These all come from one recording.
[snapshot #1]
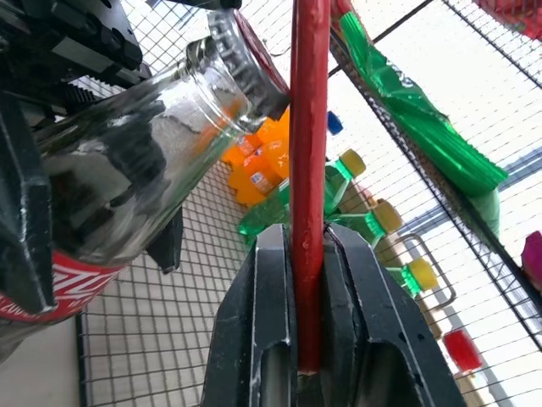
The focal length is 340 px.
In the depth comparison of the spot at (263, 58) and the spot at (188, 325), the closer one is the spot at (263, 58).
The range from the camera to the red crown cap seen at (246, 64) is 9.5cm.
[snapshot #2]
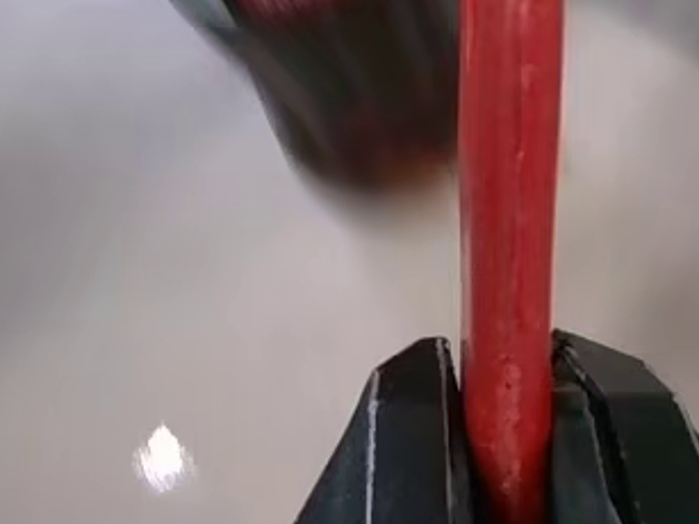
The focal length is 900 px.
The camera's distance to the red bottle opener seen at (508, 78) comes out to 7.1cm.
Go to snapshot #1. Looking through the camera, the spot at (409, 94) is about 20.5cm away.
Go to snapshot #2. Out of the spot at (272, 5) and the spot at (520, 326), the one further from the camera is the spot at (272, 5).
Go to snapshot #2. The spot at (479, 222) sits 7.2cm from the camera.
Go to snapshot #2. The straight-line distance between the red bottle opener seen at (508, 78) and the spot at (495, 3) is 0.6cm.
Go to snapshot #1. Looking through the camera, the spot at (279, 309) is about 6.2cm away.
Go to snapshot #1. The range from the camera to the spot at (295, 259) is 7.3cm.
